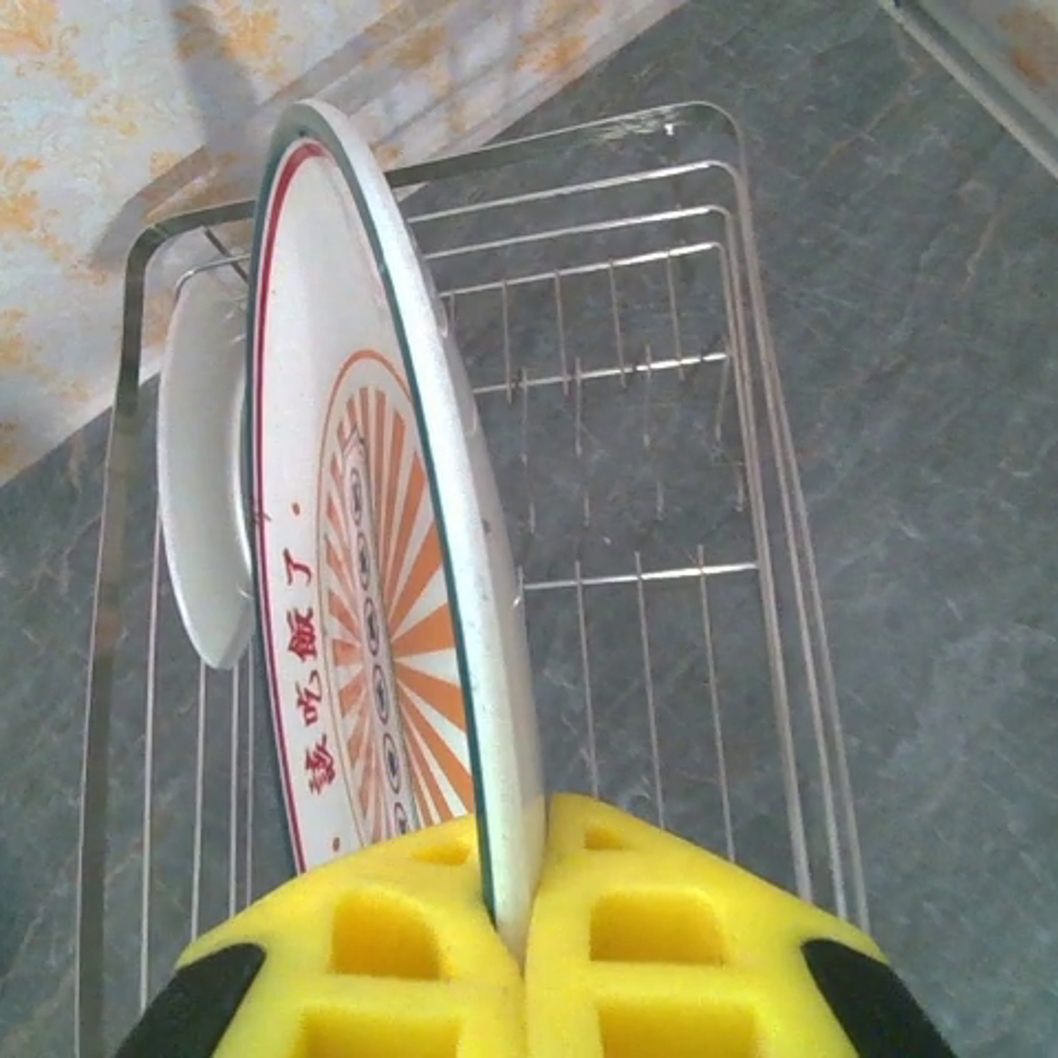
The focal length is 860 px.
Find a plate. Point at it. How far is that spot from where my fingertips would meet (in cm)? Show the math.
Where the fingertips would meet: at (530, 846), depth ≈ 9.3 cm
Plate: at (201, 373), depth ≈ 32.9 cm
Ahead = object depth - fingertip depth = 32.9 - 9.3 = 23.6 cm
Right of the fingertips ≈ -12.5 cm
Down from the fingertips ≈ -9.2 cm
Straight-line distance = √(ahead² + right² + down²) = √(23.6² + (-12.5)² + (-9.2)²) = 28.2 cm
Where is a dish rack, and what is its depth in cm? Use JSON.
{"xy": [589, 247], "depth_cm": 49.4}
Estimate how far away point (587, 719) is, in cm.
43.4
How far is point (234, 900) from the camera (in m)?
0.456
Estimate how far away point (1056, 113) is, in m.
0.466
